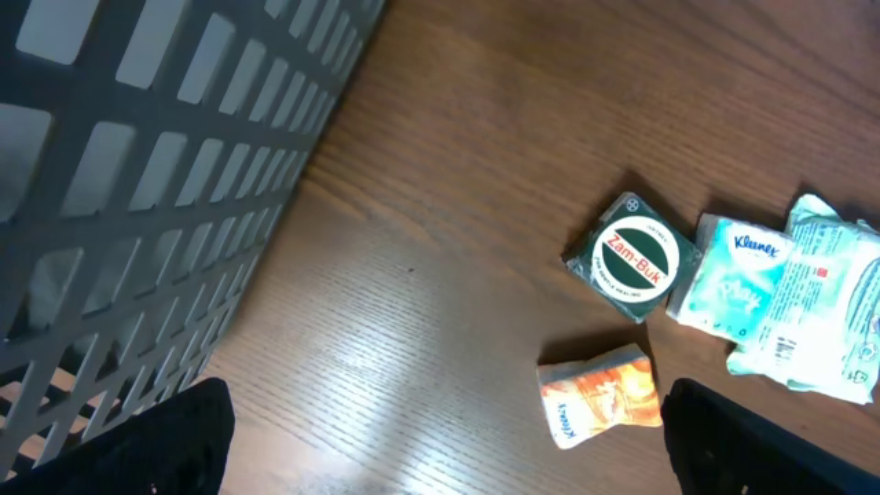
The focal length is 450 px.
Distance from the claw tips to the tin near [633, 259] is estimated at 0.23m.
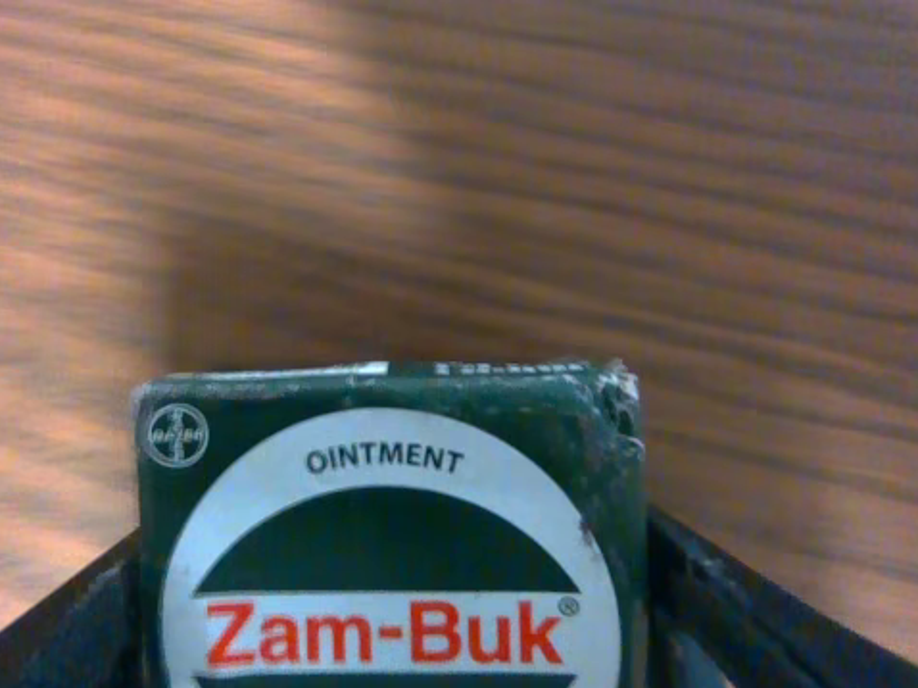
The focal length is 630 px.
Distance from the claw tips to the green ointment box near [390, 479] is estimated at 0.03m.
